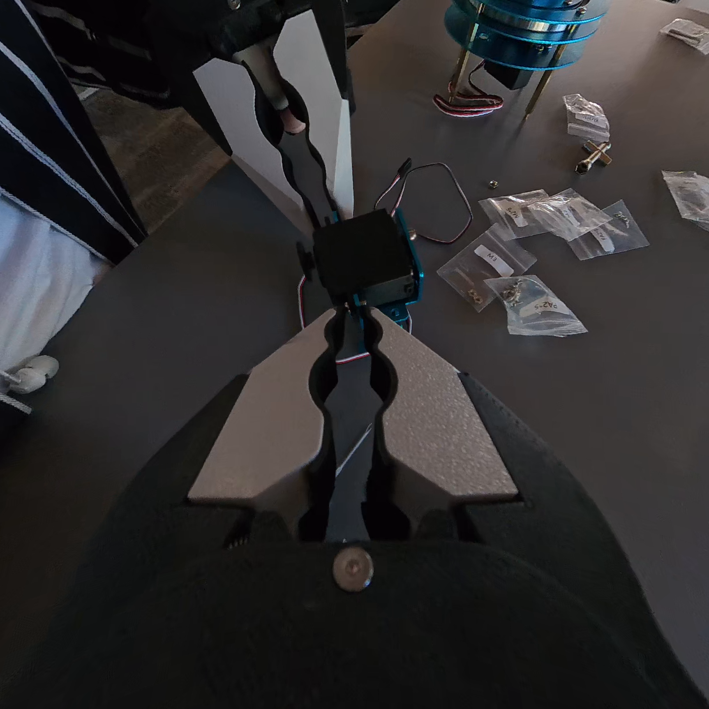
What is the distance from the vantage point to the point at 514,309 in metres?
0.20

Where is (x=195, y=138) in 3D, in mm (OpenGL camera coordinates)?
(-837, 1152, -1710)

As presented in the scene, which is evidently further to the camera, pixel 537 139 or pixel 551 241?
pixel 537 139

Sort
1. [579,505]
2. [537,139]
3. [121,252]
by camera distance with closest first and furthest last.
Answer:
[579,505] → [121,252] → [537,139]

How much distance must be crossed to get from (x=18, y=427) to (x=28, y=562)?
6.2cm

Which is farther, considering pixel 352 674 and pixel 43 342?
pixel 43 342

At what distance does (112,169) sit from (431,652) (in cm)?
34.3

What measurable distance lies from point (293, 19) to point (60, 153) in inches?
6.28

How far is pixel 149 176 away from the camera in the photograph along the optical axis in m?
1.59

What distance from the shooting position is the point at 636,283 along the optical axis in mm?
225

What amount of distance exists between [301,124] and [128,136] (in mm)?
2091

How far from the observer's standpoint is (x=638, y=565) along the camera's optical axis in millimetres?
160

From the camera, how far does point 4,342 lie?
0.16 meters

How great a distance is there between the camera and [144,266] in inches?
8.22

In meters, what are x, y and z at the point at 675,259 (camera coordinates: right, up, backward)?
(0.236, 0.071, -0.235)

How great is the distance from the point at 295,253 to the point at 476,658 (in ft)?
0.70

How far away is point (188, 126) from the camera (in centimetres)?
174.3

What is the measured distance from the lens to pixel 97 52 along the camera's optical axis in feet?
0.80

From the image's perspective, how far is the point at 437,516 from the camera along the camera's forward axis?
62 millimetres

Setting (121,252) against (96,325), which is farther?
(121,252)

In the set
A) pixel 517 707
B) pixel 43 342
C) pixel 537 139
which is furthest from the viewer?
pixel 537 139

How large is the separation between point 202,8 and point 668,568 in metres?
0.34

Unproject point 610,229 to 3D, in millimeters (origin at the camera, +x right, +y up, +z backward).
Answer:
(193, 95, -241)
